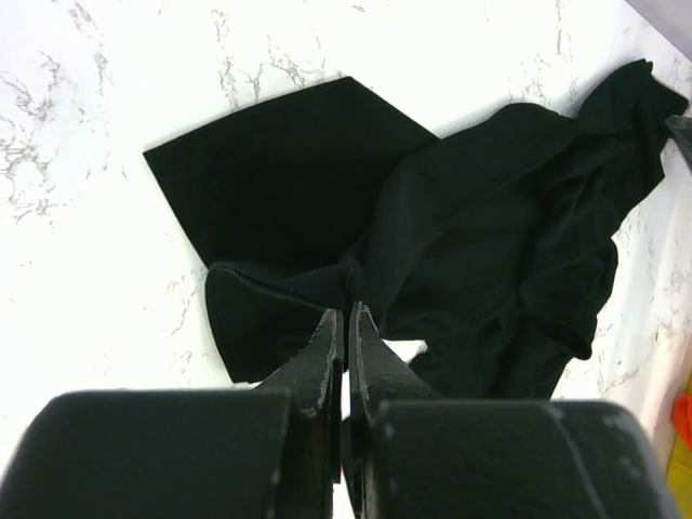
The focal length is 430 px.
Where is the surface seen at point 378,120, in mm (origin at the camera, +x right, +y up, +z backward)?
(22, 118, -354)

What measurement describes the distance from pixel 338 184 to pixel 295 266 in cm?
7.6

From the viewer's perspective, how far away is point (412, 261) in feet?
1.18

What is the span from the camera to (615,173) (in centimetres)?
45.4

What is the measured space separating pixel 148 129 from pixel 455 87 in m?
0.26

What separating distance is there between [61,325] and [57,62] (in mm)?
169

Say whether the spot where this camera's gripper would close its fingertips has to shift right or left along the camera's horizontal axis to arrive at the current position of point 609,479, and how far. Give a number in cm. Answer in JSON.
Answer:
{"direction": "right", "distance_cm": 2.0}

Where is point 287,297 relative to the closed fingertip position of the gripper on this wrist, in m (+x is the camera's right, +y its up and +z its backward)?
(-0.047, -0.009, -0.167)

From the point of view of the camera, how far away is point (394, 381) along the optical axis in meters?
0.08

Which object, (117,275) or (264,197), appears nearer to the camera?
(117,275)

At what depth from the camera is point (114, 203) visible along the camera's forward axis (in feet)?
0.93

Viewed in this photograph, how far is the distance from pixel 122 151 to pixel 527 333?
0.39 m

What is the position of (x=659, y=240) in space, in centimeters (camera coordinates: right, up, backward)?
(40.1, 2.7, -54.8)

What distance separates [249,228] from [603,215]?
1.170ft

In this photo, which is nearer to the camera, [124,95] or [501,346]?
[124,95]

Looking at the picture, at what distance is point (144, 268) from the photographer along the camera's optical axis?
297 mm

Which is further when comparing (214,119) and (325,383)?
(214,119)

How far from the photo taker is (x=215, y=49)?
0.30 meters

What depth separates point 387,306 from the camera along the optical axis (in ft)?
1.15

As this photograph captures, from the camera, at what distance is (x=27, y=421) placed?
0.28 meters

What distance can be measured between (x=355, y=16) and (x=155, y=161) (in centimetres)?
19.5

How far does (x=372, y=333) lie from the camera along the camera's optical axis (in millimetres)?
113

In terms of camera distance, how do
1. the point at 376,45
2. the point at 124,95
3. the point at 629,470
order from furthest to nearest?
the point at 376,45 → the point at 124,95 → the point at 629,470

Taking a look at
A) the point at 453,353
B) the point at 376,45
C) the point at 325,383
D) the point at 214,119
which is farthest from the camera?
the point at 453,353

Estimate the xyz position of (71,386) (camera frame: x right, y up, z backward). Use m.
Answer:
(-0.192, -0.086, -0.286)

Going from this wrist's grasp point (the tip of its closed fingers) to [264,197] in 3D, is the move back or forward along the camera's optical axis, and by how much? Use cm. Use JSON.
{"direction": "forward", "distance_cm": 17.7}

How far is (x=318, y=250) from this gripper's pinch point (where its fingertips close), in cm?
20.2
